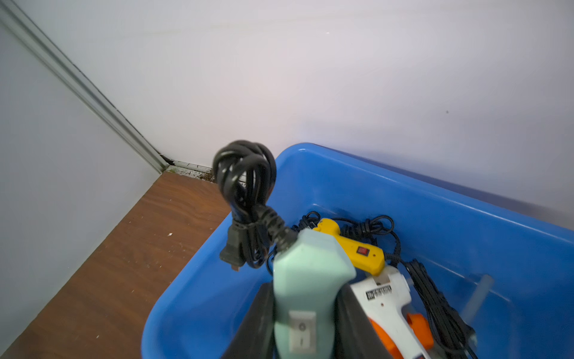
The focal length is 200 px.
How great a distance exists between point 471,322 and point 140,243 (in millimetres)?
615

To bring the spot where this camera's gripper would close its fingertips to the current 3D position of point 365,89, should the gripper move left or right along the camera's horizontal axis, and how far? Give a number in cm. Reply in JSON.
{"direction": "right", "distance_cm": 6.9}

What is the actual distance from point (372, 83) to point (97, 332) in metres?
0.572

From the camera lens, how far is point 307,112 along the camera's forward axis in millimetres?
265

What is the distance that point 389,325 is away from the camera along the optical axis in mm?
213

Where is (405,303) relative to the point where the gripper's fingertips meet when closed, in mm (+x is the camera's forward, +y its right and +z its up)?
(131, 118, -78)

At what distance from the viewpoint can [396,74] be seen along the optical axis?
0.192 metres

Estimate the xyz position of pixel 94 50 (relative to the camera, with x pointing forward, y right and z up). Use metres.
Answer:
(0.348, -0.351, 0.211)

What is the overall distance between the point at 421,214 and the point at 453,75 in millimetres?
153

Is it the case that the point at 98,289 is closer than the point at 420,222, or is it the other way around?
the point at 420,222

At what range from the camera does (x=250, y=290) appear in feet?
1.052

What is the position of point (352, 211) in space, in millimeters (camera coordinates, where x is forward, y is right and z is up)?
(334, 94, -47)

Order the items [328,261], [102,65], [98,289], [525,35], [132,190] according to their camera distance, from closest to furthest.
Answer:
[328,261] → [525,35] → [102,65] → [98,289] → [132,190]

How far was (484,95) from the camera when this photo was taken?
0.177 meters

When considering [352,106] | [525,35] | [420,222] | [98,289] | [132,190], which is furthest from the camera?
[132,190]

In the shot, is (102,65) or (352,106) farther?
(102,65)

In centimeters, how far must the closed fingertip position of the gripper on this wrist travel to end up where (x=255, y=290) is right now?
27.0

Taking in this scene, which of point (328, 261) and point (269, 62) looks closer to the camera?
point (328, 261)

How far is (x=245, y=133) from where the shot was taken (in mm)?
349

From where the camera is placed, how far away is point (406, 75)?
189 mm

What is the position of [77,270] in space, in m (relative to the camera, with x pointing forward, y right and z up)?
(0.446, -0.486, -0.185)

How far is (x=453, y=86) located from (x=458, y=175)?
0.371 feet

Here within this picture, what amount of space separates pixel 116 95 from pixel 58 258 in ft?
1.175

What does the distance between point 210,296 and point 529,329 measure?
15.29 inches

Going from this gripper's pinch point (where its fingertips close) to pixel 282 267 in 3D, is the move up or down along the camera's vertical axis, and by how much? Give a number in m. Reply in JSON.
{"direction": "up", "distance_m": 0.018}

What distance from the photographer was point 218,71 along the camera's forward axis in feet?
0.900

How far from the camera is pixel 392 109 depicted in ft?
0.717
